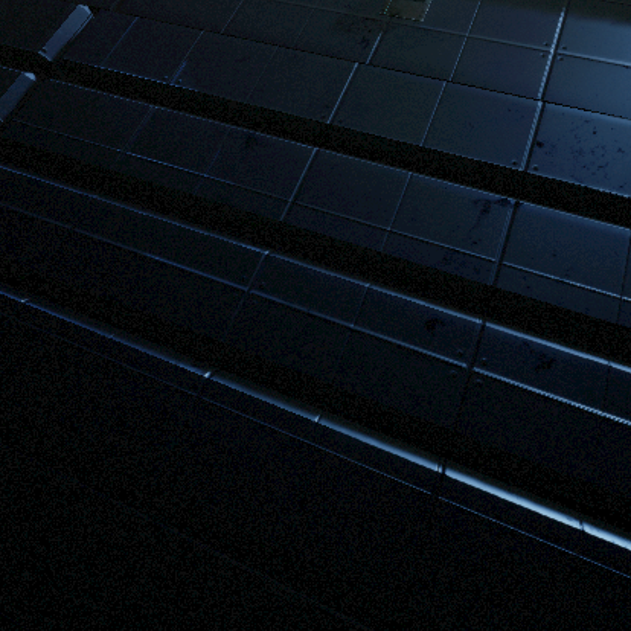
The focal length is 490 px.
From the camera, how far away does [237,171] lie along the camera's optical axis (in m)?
3.66

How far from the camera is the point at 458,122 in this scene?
3.59 meters

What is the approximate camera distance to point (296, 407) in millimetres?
3075

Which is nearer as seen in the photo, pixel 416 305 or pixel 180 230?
pixel 416 305

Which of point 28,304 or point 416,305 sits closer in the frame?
point 416,305

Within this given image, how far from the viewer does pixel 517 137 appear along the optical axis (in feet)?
11.4

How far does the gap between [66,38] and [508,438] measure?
5.13 m

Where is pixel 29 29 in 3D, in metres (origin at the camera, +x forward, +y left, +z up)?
(4.48, 2.77, 2.78)

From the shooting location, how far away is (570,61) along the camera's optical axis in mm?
3920

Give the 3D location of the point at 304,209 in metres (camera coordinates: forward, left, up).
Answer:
(3.48, 0.08, 0.78)

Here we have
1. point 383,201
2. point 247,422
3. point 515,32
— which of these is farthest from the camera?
point 515,32

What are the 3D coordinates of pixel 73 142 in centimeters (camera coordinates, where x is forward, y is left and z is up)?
(394, 200, 145)

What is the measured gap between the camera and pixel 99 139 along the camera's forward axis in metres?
3.92

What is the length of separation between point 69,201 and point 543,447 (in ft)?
12.1

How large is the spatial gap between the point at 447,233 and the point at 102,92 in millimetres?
3256

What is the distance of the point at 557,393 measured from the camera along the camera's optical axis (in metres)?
2.89

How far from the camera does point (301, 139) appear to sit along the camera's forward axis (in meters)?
3.91

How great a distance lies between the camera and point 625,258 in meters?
3.10

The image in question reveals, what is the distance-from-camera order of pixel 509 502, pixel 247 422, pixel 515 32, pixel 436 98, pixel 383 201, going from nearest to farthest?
pixel 509 502, pixel 247 422, pixel 383 201, pixel 436 98, pixel 515 32

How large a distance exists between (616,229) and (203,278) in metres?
2.81

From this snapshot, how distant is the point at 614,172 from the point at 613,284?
0.87 meters

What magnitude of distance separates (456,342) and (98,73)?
3.88 meters

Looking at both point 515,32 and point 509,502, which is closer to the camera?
point 509,502
